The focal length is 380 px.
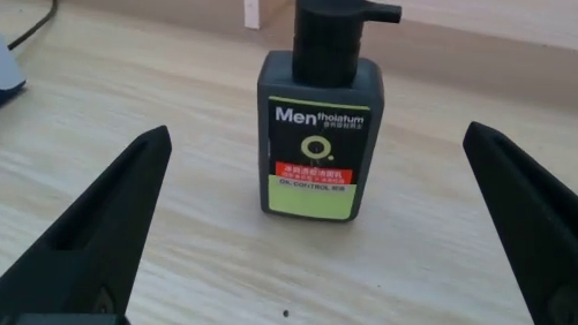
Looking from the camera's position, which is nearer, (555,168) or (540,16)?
(555,168)

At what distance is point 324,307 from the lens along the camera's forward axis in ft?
0.678

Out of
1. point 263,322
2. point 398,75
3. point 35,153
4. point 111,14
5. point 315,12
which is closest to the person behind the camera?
point 315,12

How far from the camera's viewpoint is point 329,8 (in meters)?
0.164

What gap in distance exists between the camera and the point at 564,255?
77mm

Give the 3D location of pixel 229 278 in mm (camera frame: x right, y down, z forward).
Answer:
(-34, 66, 217)

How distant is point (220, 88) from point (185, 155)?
3.58 inches

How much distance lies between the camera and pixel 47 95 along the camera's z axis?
0.340 m

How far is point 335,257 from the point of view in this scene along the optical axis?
0.749 feet

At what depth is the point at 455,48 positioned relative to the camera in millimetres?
411

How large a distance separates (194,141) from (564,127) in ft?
1.021

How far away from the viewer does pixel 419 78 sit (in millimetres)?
367

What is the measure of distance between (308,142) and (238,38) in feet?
0.875

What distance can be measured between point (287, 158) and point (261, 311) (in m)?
0.083

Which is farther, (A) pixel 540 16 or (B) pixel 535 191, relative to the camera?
(A) pixel 540 16

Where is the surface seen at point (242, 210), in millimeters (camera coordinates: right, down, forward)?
(-30, 31, 251)

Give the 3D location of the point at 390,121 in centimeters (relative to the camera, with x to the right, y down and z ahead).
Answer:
(8.6, -3.4, 31.9)

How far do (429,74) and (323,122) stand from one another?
231mm

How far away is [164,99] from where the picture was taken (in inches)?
13.30

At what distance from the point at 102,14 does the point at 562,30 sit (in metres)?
0.527

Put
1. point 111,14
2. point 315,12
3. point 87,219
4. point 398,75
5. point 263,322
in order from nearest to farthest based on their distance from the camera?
point 87,219 < point 315,12 < point 263,322 < point 398,75 < point 111,14

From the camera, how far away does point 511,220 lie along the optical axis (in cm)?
9.7

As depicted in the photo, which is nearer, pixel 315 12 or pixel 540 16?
pixel 315 12
